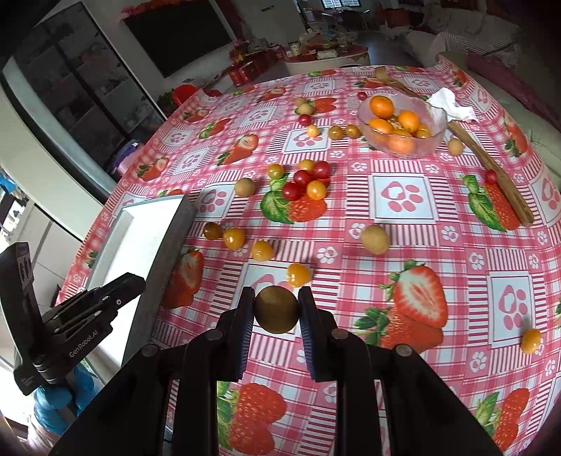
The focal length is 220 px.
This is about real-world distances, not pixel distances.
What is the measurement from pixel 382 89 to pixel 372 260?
0.39 meters

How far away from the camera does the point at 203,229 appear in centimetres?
25.5

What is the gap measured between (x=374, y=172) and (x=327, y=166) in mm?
58

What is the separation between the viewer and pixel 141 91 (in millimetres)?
1370

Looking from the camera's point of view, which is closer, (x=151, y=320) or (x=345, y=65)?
(x=151, y=320)

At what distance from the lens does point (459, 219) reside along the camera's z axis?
0.531 feet

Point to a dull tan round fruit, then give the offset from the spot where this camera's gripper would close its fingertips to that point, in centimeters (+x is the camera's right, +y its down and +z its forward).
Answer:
(375,239), offset (8.4, -3.7, 4.1)

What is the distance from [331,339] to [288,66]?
6.577ft

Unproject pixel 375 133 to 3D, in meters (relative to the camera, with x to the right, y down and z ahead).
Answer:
(0.113, -0.120, 0.202)

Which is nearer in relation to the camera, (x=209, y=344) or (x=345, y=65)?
(x=209, y=344)

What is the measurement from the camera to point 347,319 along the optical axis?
16.4 centimetres

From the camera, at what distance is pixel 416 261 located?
0.535 ft

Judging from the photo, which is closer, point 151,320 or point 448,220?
point 448,220

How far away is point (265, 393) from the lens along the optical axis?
152 millimetres

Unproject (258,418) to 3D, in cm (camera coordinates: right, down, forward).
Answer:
(-1.4, 15.5, 14.0)

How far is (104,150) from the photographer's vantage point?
122.8 cm

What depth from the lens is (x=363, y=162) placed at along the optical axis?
24.3 centimetres

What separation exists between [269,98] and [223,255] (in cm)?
42.5
